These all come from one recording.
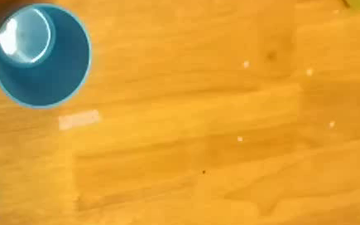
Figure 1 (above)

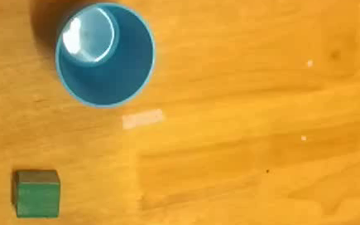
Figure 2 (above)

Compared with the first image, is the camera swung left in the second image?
yes
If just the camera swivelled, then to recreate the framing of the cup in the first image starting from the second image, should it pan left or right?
right
